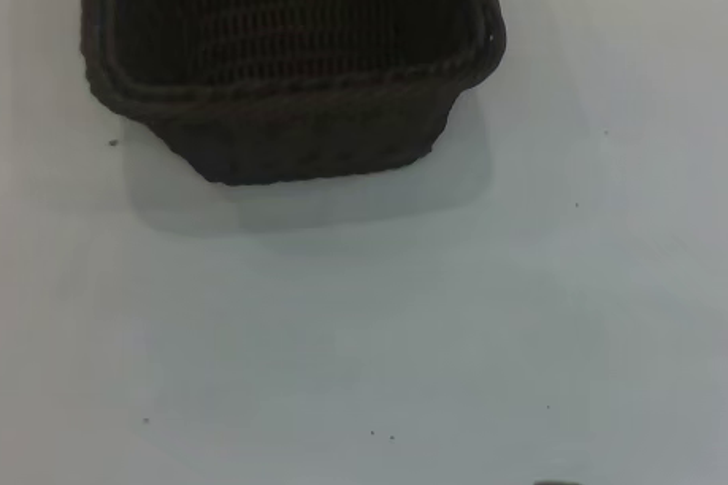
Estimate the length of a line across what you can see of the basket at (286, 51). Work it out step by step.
Real span ≈ 18.5 cm
Opposite edges: (84, 54), (501, 54)
Span in the image = 501 - 84 = 417 px
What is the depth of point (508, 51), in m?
0.596
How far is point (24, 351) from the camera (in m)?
0.474
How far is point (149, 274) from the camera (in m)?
0.500
